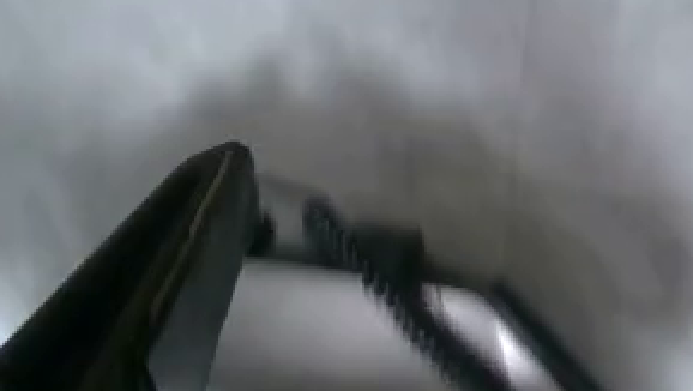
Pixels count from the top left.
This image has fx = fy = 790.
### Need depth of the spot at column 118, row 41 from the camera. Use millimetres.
799 mm

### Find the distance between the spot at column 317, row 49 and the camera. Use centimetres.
74.2 cm

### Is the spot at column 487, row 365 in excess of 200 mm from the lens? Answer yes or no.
yes

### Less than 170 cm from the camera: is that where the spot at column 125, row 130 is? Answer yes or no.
yes

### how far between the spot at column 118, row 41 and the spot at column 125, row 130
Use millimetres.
85 mm

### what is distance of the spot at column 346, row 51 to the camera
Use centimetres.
73.5 cm

